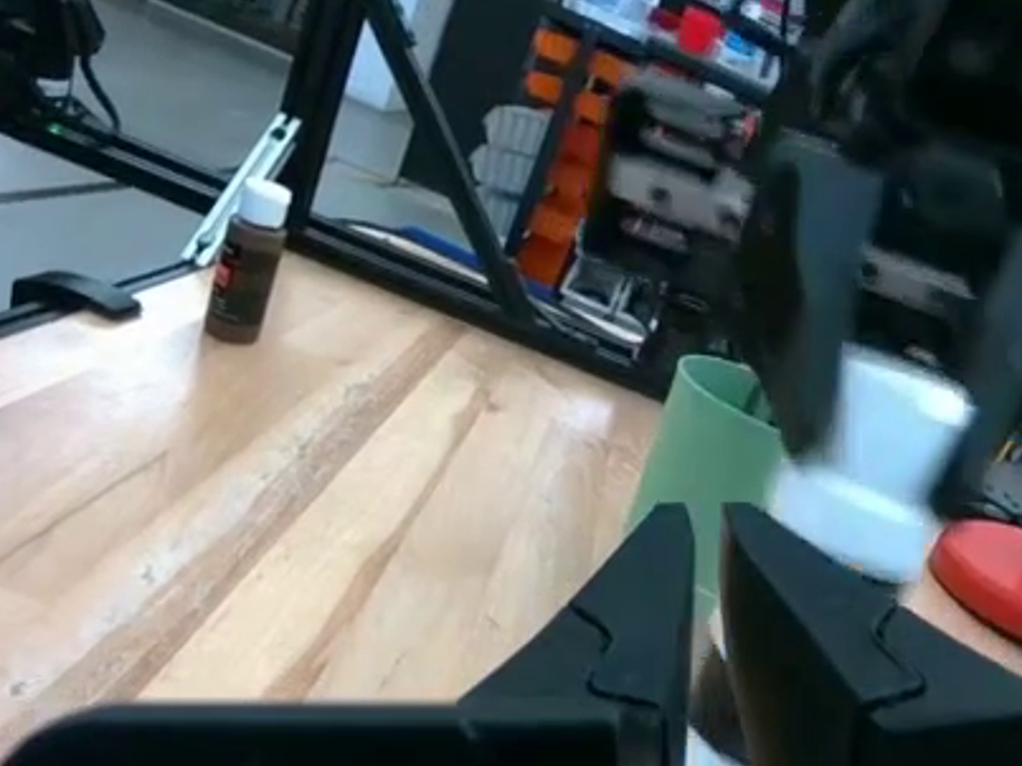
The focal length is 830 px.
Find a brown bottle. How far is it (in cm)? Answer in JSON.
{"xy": [254, 239], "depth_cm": 49.1}
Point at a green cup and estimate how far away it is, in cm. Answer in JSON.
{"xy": [716, 445], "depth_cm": 38.6}
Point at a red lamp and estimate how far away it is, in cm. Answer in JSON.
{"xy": [1015, 571], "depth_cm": 59.3}
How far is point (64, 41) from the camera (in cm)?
68.2
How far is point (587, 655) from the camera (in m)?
0.065
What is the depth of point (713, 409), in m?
0.383
